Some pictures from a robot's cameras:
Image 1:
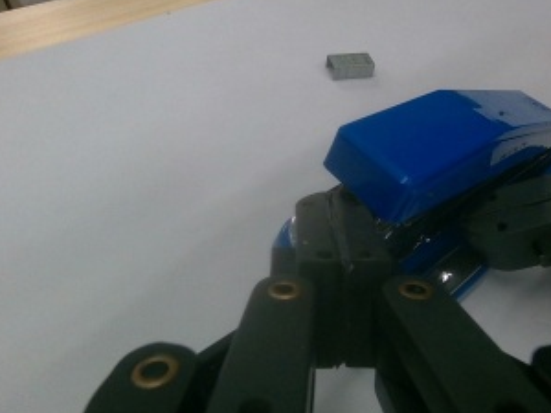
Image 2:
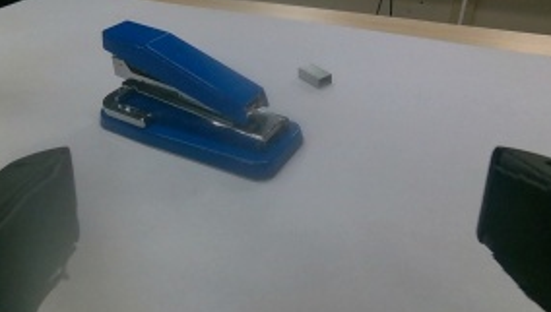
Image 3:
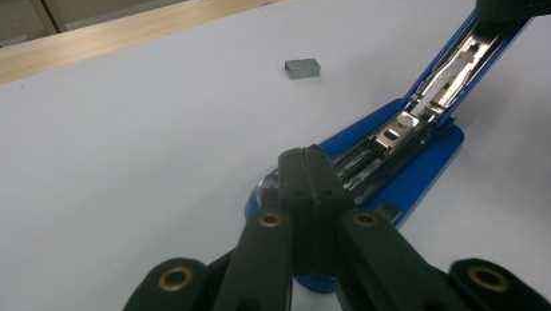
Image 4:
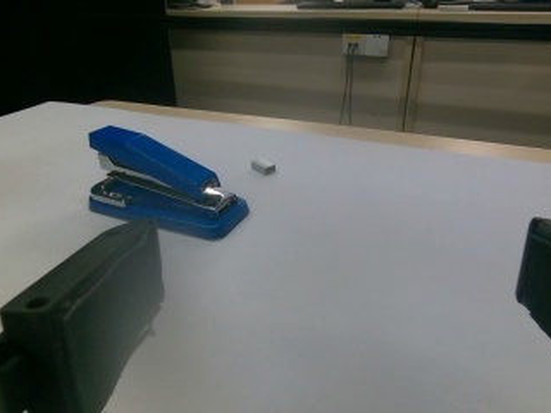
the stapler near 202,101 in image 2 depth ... 23.4 cm
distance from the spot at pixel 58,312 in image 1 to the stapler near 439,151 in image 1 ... 12.2 cm
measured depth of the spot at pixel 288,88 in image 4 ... 156.6 cm
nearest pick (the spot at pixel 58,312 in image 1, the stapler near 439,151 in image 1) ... the stapler near 439,151 in image 1
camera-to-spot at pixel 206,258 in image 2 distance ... 18.7 cm
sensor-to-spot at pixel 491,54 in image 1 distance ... 23.9 cm
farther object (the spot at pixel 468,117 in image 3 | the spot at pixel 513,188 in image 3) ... the spot at pixel 468,117 in image 3
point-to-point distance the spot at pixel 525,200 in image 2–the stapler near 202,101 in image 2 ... 17.8 cm
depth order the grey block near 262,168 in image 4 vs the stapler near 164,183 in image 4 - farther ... the grey block
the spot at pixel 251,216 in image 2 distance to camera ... 20.7 cm
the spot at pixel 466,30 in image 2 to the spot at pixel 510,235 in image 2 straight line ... 40.7 cm
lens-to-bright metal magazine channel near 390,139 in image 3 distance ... 13.7 cm
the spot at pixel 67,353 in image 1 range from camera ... 12.0 cm
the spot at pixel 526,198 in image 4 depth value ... 29.6 cm
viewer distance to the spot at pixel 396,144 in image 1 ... 8.9 cm
